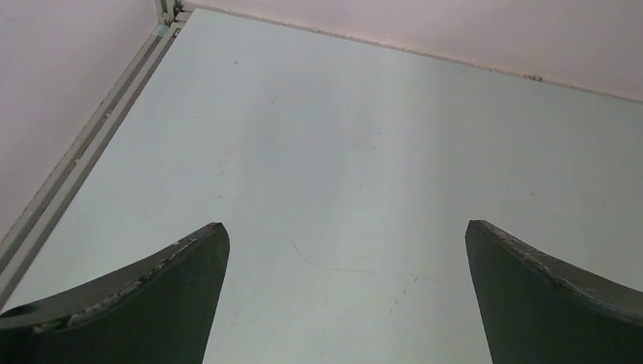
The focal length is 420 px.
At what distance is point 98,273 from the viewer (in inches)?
15.79

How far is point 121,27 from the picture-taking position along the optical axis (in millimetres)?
597

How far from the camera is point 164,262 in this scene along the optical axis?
0.348 ft

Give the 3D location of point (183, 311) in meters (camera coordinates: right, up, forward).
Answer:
(-0.036, -0.034, 0.113)

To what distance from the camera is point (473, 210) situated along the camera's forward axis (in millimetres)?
491

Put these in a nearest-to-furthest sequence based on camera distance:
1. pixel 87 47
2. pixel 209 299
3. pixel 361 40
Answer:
pixel 209 299, pixel 87 47, pixel 361 40

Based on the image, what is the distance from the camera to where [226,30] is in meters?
0.642

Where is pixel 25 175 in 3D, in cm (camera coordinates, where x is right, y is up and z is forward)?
(-32.2, 0.7, 47.4)

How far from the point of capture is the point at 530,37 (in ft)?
2.074

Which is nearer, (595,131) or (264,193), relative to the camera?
(264,193)

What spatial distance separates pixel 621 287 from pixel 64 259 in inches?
17.62

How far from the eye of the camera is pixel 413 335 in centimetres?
39.5

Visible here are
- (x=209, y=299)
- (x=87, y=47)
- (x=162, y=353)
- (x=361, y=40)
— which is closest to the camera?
(x=162, y=353)

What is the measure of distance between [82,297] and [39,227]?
1.442ft

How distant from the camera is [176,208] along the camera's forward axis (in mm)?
451

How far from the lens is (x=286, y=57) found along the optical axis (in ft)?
2.039

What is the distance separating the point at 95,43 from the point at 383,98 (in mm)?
386

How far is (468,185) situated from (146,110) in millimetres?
413

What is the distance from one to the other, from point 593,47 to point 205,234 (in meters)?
0.719

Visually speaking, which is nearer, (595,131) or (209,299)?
(209,299)

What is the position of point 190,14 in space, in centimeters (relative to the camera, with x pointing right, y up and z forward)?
(-20.7, 26.7, 67.5)

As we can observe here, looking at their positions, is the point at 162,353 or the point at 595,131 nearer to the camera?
the point at 162,353

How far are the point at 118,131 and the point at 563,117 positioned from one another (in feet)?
2.054
